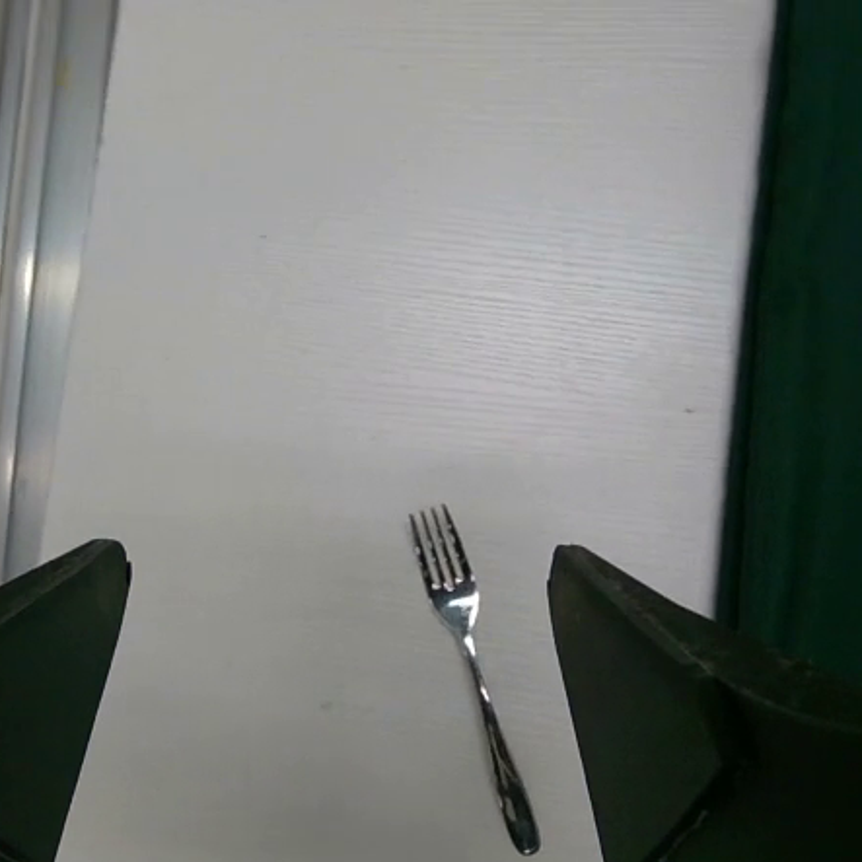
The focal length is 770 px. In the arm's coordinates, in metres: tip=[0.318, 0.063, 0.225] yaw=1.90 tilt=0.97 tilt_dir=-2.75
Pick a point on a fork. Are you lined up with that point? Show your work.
Fork: at (450, 584)
Going straight down, the gripper lands at: (396, 544)
Gap right in the image: about 0.024 m
Gap up in the image: about -0.019 m
Image right, in the arm's axes = (cos(yaw), sin(yaw)) = (cos(1.90), sin(1.90)) = (-0.323, 0.946)
Image up, in the arm's axes = (-sin(yaw), cos(yaw)) = (-0.946, -0.323)
Move = gap right * image right + gap up * image up = 0.024 * (-0.323, 0.946) + (-0.019) * (-0.946, -0.323) = (0.010, 0.029) m
Target = tip + move = (0.318, 0.063) + (0.010, 0.029) = (0.328, 0.092) m
Distance to move = sqrt(0.010^2 + 0.029^2) = 0.031 m
Lined up (within 0.02 m)? 0.031 >= 0.02, so no
